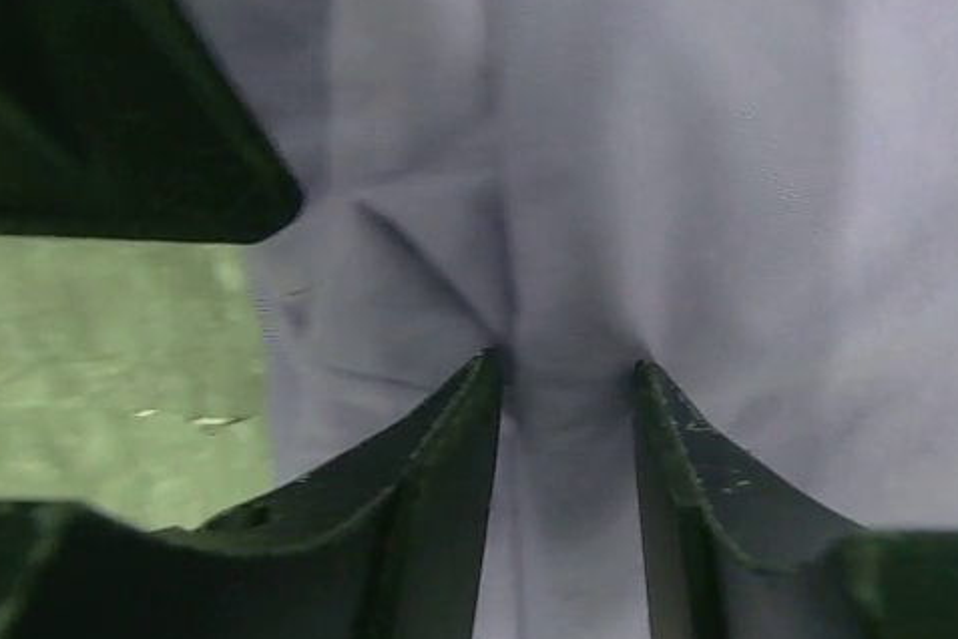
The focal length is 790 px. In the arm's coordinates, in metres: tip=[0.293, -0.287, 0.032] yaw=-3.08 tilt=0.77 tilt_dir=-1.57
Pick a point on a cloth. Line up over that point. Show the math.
Cloth: at (816, 103)
Going straight down, the gripper lands at: (566, 374)
Error right in the image ~ 0.046 m
Error up in the image ~ 0.052 m
Image right, in the arm's axes = (cos(yaw), sin(yaw)) = (cos(-3.08), sin(-3.08)) = (-0.998, -0.062)
Image up, in the arm's axes = (-sin(yaw), cos(yaw)) = (0.062, -0.998)
Move = error right * image right + error up * image up = 0.046 * (-0.998, -0.062) + 0.052 * (0.062, -0.998) = (-0.043, -0.055) m
Target = tip + move = (0.293, -0.287) + (-0.043, -0.055) = (0.250, -0.342) m
Length of the move = sqrt((-0.043)**2 + (-0.055)**2) = 0.070 m
Already lined up (within 0.02 m)? 0.070 >= 0.02, so no
